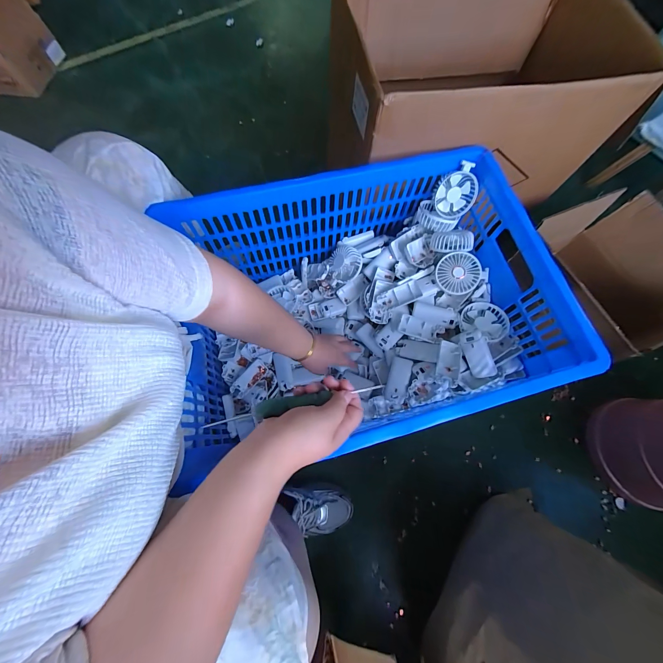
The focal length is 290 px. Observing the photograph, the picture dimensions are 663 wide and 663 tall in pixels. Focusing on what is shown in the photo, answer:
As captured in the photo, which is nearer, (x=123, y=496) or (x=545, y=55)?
(x=123, y=496)

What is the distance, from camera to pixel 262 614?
270mm

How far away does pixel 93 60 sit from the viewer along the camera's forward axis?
1.08m

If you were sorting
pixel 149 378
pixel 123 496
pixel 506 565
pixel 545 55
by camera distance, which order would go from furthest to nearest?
pixel 545 55 → pixel 506 565 → pixel 149 378 → pixel 123 496

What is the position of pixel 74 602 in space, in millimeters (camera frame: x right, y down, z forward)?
(-162, 170, 181)

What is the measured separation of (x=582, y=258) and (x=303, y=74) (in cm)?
118.1

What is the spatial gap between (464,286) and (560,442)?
50.4cm

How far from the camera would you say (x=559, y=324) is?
0.47m

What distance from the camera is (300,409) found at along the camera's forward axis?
281 millimetres

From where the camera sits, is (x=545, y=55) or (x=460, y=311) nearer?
(x=460, y=311)

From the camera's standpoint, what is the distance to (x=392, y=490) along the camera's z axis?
28.09 inches

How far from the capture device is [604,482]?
0.68 m

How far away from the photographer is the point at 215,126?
3.410ft

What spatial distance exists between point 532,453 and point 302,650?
2.285 feet

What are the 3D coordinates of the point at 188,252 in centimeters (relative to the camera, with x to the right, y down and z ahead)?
(-15.9, -8.8, 32.0)

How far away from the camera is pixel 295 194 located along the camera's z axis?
0.53 meters

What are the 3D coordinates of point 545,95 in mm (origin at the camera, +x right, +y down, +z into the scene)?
(366, -403, 491)

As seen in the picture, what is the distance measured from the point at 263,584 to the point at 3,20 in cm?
174.9

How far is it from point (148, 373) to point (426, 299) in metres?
0.52

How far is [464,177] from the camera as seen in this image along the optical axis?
0.57 m

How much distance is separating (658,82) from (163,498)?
94.6 centimetres

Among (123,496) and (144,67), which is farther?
(144,67)

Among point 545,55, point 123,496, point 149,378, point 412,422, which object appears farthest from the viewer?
point 545,55
